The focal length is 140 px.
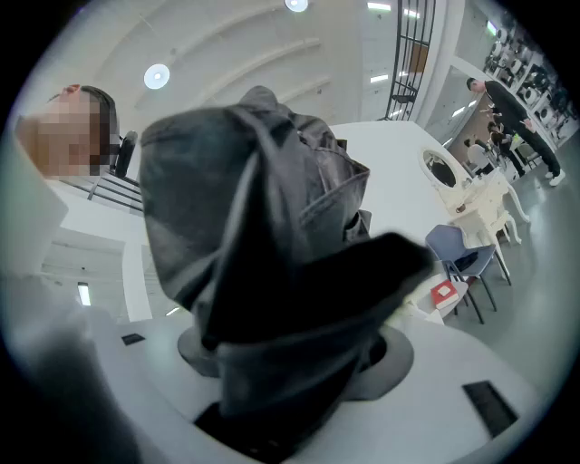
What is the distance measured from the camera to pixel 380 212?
122.4 cm

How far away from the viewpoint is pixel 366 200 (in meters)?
1.288

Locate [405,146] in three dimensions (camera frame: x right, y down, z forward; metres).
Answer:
(1.466, -1.122, 1.285)

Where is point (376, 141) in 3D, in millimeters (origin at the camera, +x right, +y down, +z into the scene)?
(1091, -1180, 1407)

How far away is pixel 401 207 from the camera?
3.849 ft

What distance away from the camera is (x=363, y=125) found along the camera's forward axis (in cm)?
152.4

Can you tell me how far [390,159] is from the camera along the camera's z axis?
1.307 metres

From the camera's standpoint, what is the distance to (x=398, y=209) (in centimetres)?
117.6

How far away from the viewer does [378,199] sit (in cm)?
125.5

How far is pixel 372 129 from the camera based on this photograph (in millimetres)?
1474

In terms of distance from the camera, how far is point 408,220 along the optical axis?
44.35 inches
